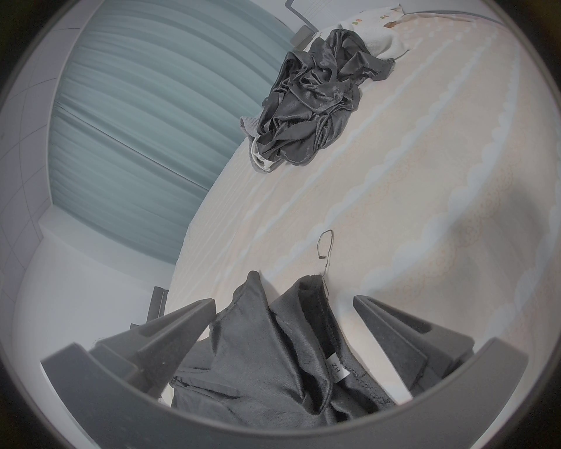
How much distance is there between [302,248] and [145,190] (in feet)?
6.628

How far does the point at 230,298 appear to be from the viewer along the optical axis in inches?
9.29

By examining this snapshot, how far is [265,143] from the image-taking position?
0.232 metres

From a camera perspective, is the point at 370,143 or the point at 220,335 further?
the point at 220,335

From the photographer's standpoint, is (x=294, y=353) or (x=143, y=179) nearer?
(x=294, y=353)

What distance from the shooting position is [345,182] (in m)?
0.160

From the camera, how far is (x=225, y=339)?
0.587ft

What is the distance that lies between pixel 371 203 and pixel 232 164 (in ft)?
2.936

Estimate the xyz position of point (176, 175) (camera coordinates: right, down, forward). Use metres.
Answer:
(-1.097, -0.520, 1.370)

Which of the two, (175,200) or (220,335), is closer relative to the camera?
(220,335)

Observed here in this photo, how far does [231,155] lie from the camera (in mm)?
1373

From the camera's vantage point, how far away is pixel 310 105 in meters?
0.212

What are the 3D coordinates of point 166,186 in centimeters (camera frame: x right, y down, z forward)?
(-127.2, -42.0, 141.5)

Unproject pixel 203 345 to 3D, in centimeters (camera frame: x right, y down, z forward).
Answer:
(-15.3, 24.0, 23.1)

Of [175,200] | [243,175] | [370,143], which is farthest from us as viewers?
[175,200]

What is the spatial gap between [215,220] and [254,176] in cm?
26.6

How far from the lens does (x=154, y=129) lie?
1.019m

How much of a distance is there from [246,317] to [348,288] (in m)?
0.127

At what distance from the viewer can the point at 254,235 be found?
0.263 metres

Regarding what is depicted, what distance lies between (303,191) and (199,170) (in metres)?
1.563

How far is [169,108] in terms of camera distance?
950mm

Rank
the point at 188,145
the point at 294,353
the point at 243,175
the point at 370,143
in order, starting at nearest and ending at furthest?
the point at 294,353 < the point at 370,143 < the point at 243,175 < the point at 188,145

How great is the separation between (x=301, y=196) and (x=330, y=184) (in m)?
0.047
